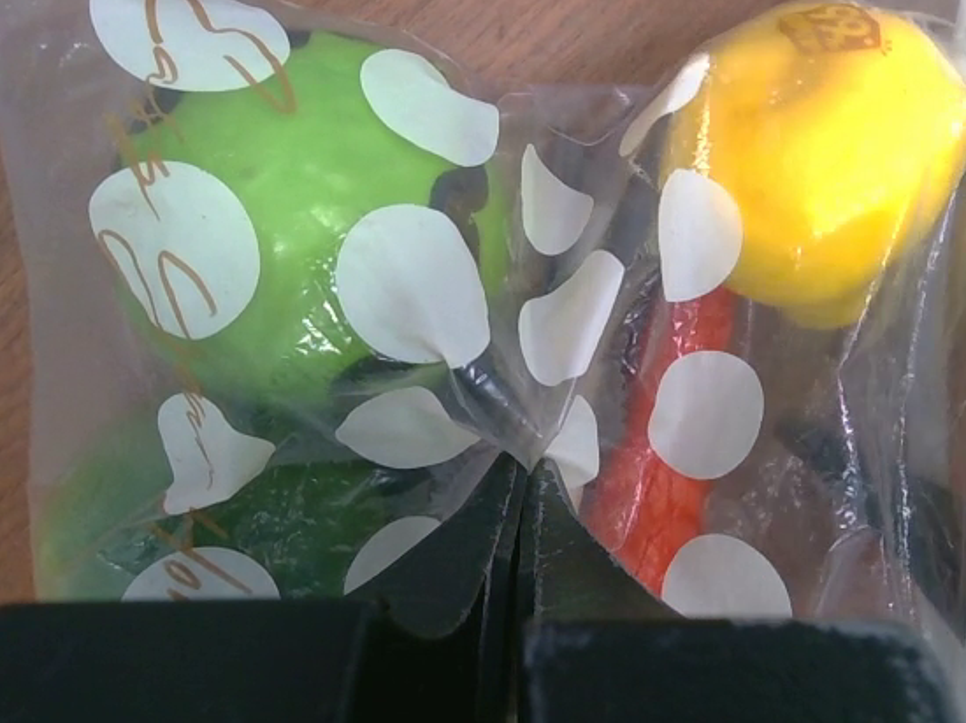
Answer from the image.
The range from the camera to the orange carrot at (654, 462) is 15 centimeters.
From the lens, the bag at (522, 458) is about 14 centimeters away.
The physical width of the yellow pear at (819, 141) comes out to 6 centimeters.
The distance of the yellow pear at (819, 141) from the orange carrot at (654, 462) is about 8 centimeters.
